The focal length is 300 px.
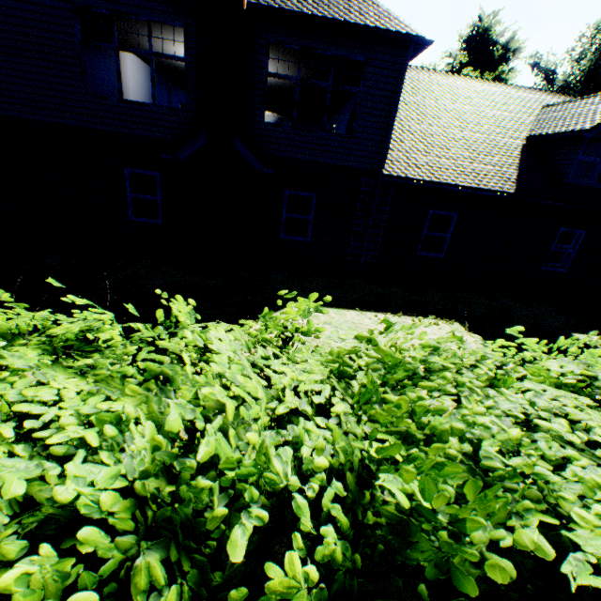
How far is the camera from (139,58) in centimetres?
1328

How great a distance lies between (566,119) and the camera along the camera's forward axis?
1056 centimetres

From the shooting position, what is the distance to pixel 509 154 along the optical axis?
432 inches

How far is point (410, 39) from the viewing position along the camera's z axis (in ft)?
26.5

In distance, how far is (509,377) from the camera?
7.77 feet

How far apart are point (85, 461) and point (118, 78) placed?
10.7 metres

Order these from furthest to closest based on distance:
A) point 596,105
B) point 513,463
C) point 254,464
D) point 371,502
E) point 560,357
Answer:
point 596,105, point 560,357, point 371,502, point 513,463, point 254,464

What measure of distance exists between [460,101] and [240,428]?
15.3 m

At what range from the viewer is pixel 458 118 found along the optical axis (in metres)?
11.6

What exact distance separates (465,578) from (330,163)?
10089mm

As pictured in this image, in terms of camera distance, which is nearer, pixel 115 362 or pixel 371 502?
pixel 371 502

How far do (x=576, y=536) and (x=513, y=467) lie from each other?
0.88 feet

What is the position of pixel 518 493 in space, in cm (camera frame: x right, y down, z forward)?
(90, 79, 124)

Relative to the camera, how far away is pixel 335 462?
4.60ft

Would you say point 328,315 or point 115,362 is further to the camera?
point 328,315

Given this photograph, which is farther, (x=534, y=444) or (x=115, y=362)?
(x=115, y=362)

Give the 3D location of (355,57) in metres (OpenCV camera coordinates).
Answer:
(1.55, -6.87, 8.50)

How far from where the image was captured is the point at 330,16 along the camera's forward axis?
7.96 meters

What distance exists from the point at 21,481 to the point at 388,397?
1.61 m

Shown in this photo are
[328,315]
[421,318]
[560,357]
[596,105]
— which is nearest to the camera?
[560,357]

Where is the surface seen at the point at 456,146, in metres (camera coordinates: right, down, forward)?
(5.58, -5.48, 10.73)

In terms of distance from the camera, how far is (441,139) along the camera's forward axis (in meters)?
10.8

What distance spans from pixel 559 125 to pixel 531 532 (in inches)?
566
